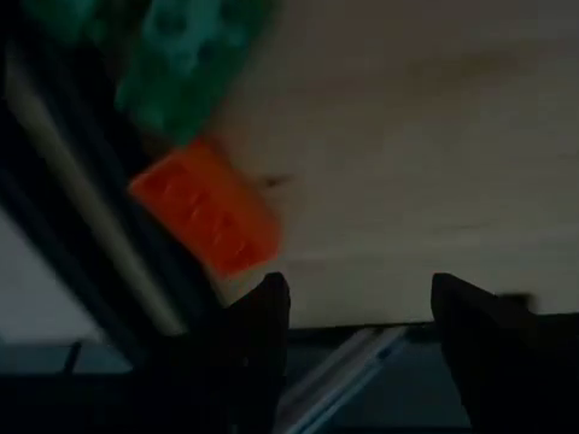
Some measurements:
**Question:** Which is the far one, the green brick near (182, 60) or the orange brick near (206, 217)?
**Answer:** orange brick

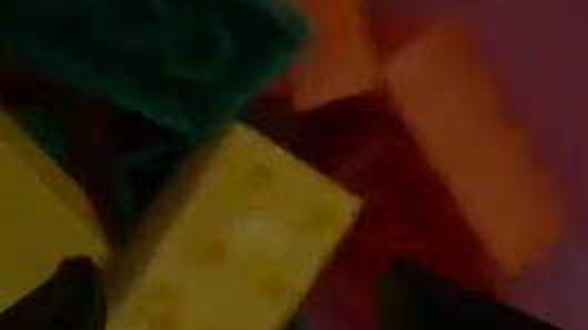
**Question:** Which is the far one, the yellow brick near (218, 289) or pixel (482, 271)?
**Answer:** pixel (482, 271)

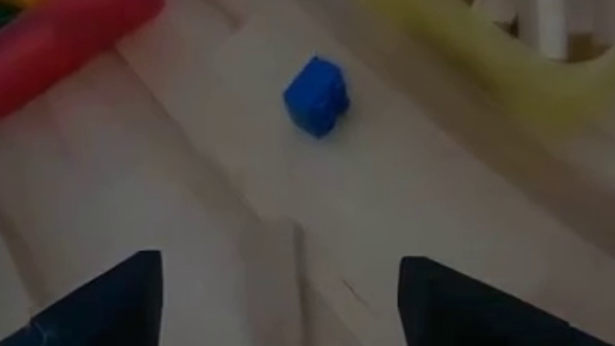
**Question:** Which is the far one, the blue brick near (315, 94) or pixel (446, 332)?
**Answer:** blue brick near (315, 94)

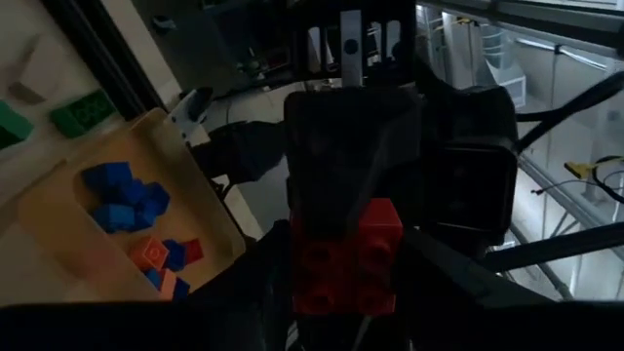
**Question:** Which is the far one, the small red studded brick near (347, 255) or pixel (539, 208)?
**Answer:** pixel (539, 208)

